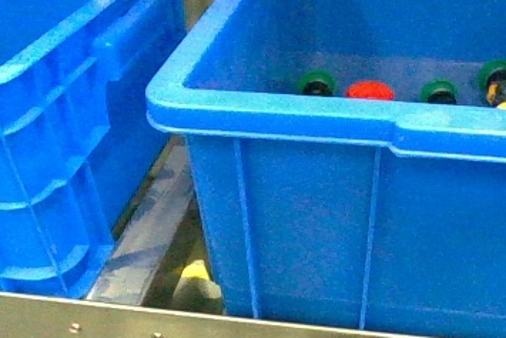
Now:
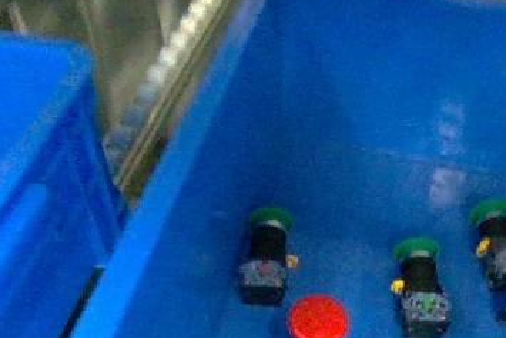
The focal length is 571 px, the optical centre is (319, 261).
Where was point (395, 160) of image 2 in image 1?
[410, 61]
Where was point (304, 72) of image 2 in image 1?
out of view
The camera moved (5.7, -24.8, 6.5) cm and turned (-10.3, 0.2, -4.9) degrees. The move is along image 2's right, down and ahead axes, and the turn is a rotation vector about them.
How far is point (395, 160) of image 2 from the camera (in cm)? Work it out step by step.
In image 1: (410, 61)
Lens distortion: small
Without the rotation = (410, 61) rotated by (10.3, -0.2, 4.9) degrees = (438, -54)
Shift in y = -54 - 160 = -214 px
Pixels from centre = -54 - 261 = -315 px
Depth = (focal length * move down - pixels from centre * move ahead) / shift = (571 * (-24.8) - (-315) * 6.5) / (-214) = (-14160.8 - (-2047.5)) / (-214) = -12113.3 / (-214) = 56.6 cm
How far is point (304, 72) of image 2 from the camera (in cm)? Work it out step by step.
In image 1: out of view, so can't triangulate
Depth by eye ≈ 51.8 cm
